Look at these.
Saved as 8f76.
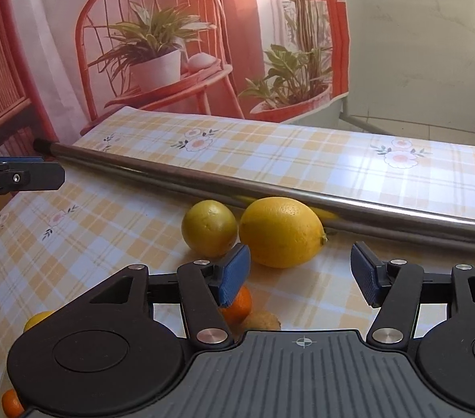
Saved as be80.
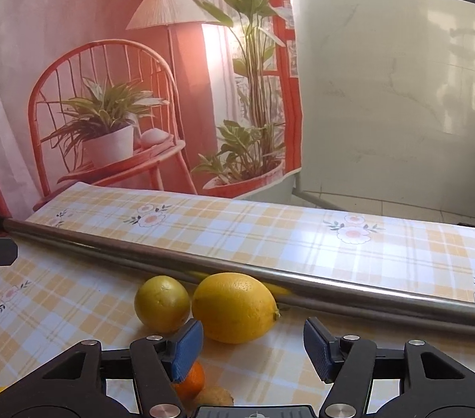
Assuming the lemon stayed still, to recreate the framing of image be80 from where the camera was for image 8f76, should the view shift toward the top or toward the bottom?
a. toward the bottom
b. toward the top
b
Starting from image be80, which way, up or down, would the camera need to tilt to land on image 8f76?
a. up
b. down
b
